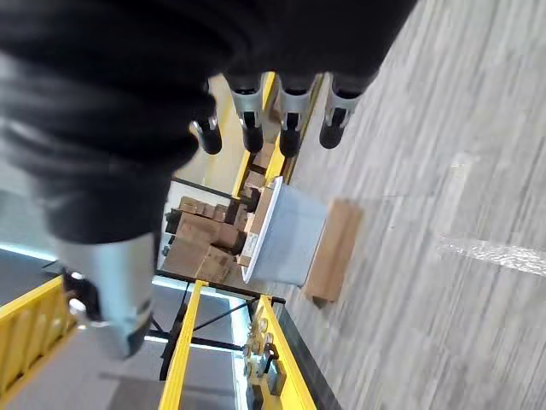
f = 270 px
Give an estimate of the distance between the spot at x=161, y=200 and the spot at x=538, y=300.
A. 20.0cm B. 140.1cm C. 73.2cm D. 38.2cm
C
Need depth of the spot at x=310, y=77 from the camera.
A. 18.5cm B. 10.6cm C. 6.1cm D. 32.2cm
A
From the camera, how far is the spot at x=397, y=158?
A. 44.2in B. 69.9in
A
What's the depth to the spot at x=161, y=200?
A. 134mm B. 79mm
A
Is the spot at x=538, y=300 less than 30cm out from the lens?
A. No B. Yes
A
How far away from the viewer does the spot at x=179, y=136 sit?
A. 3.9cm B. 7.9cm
B
